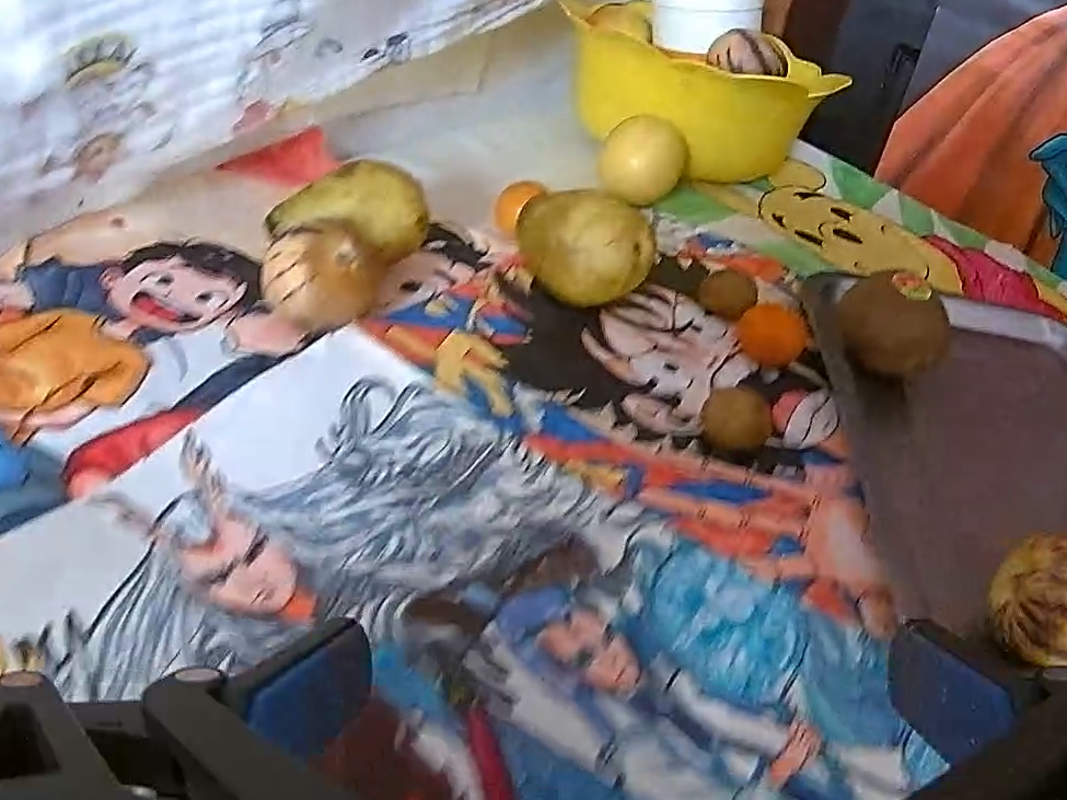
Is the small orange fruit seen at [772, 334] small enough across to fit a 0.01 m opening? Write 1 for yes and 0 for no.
0

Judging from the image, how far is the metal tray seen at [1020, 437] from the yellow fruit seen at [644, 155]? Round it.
Around 0.28 m, point to point.

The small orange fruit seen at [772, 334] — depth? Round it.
It's about 0.38 m away.

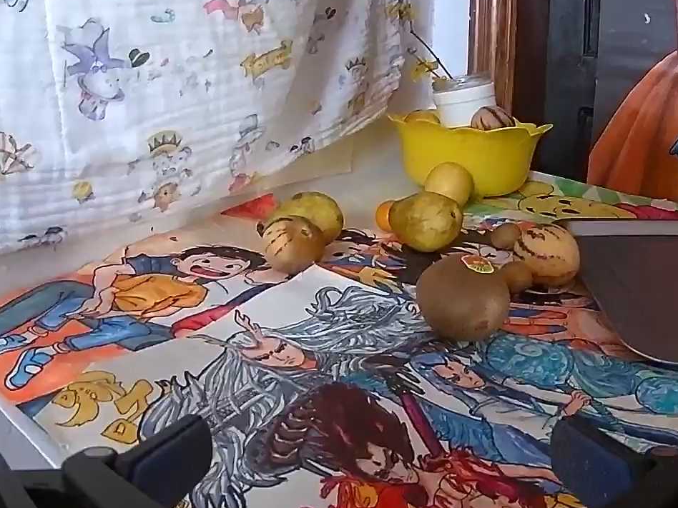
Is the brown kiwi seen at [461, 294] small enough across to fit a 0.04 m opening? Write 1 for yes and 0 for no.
0

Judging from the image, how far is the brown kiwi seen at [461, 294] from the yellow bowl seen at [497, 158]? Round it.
Around 0.36 m, point to point.

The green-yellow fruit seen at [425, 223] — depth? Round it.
It's about 0.46 m away.

